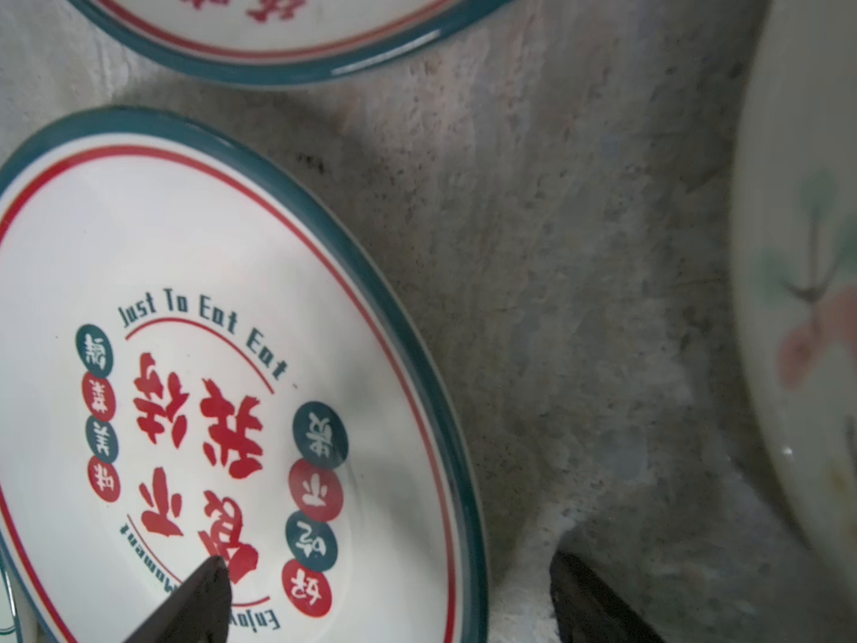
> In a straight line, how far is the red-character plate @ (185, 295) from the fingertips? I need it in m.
0.093
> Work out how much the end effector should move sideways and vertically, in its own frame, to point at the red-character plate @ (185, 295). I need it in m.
0.060 left, then 0.047 up
